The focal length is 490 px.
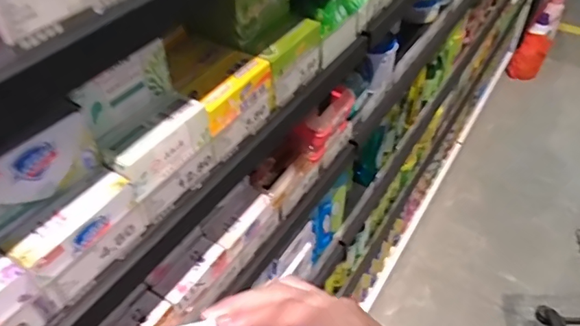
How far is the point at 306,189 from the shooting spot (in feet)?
2.398

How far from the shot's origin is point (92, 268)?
0.386 m

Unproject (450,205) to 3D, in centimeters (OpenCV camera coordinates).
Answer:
(67.2, 17.6, 204.9)

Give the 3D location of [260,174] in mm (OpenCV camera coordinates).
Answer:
(-42, 16, 697)

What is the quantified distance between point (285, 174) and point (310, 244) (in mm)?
198

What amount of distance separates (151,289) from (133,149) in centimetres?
21.3

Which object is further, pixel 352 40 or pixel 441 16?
pixel 441 16

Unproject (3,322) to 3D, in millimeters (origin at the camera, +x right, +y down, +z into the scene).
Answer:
(-195, 108, 333)

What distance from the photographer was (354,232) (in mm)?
1136

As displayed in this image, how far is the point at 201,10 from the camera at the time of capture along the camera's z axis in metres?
0.522

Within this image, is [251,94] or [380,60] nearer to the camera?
[251,94]

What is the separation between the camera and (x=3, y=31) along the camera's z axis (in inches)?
10.11

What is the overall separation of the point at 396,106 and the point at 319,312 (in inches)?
32.24

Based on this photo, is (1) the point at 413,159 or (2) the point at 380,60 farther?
(1) the point at 413,159

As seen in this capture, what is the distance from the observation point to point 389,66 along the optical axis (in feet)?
2.865

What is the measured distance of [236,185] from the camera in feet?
2.126

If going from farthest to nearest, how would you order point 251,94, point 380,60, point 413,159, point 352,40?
point 413,159, point 380,60, point 352,40, point 251,94

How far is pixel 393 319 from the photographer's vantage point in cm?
166.7

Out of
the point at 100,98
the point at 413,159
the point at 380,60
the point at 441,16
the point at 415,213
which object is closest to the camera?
the point at 100,98

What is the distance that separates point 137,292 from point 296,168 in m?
0.309

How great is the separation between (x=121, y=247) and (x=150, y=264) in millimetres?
90

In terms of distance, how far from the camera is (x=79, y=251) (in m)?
0.370

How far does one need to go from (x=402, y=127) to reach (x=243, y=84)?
2.494 feet
